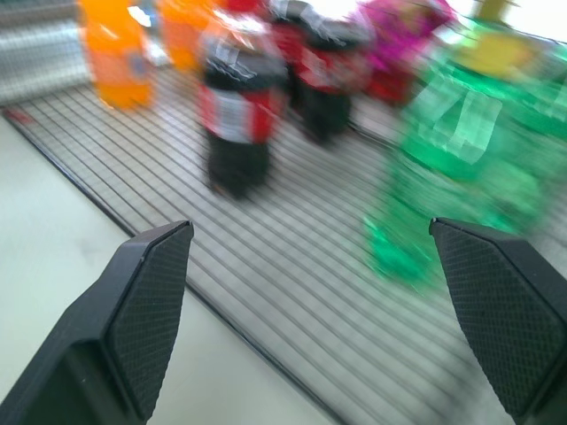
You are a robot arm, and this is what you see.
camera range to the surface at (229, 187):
30 cm
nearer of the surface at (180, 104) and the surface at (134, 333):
the surface at (134, 333)
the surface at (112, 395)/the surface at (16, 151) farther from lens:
the surface at (16, 151)
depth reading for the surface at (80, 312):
6 cm
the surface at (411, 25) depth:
40 cm
